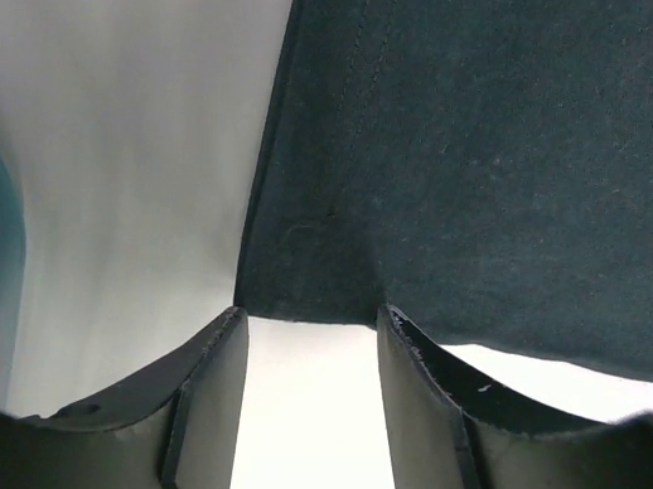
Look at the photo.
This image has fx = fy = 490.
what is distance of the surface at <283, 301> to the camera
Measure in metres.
0.161 m.
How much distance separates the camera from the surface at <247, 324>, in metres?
0.153 m.
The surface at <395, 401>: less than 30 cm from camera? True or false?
True.
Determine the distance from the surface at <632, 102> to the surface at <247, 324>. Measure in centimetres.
12.5 cm.
